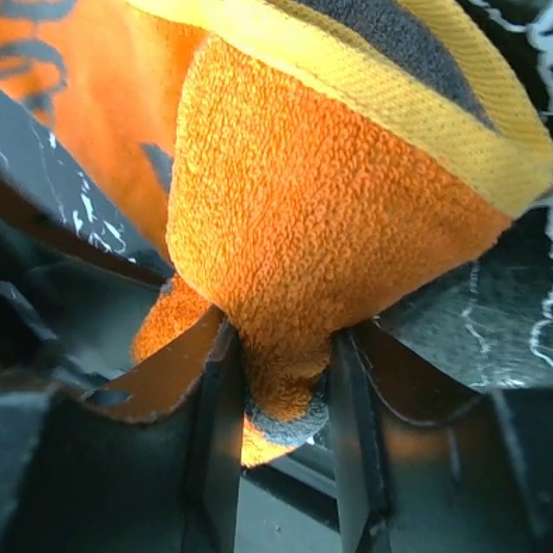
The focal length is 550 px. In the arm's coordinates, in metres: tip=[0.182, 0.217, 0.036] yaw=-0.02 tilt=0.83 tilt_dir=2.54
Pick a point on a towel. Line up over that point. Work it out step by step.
Towel: pixel (281, 100)
Where the gripper would land: (342, 258)
Gap right in the picture ≈ 0.019 m, ignoring height (the point only appears left of the landing spot because of the viewpoint)
Gap up in the picture ≈ 0.059 m
Picture right, in the arm's axes = (cos(yaw), sin(yaw)) = (cos(-0.02), sin(-0.02)) = (1.000, -0.020)
Picture up, in the arm's axes = (-sin(yaw), cos(yaw)) = (0.020, 1.000)
Move = gap right × picture right + gap up × picture up = 0.019 × (1.000, -0.020) + 0.059 × (0.020, 1.000) = (0.020, 0.059) m
Target = tip + move = (0.182, 0.217) + (0.020, 0.059) = (0.202, 0.276) m
Distance to move = √(0.020² + 0.059²) = 0.062 m
Already lined up (within 0.02 m)? 0.062 ≥ 0.02, so no
